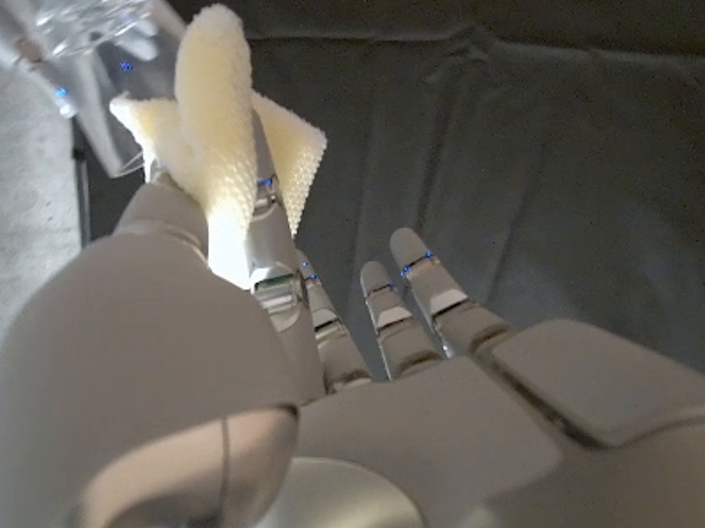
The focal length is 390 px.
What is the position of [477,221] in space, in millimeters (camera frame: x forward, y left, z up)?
(534, -154, 47)

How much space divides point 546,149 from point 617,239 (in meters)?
0.12

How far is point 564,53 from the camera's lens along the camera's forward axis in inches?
19.36

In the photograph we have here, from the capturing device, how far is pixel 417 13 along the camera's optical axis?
53.0cm

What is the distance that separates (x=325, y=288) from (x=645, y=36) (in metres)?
0.45

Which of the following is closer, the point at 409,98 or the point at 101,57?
the point at 101,57

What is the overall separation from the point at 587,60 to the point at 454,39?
144 millimetres

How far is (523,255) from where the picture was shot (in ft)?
1.71

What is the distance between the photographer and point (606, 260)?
49.3cm

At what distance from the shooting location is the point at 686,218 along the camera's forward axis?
46.9 cm

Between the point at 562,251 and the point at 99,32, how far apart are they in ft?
1.63

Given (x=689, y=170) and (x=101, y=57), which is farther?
(x=689, y=170)

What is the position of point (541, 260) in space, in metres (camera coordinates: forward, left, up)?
(0.516, -0.223, 0.002)

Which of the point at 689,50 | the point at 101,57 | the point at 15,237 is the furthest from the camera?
the point at 15,237

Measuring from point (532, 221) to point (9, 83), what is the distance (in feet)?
3.11

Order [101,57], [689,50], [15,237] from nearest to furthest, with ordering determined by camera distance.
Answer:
[101,57] → [689,50] → [15,237]

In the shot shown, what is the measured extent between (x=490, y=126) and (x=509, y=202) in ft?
0.29

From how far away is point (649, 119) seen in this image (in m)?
0.47

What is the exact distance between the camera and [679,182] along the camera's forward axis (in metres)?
0.47

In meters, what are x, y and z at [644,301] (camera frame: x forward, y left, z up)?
(0.485, -0.316, -0.040)

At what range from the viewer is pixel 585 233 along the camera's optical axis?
19.61 inches

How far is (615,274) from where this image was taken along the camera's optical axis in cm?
49.1

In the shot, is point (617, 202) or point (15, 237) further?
point (15, 237)
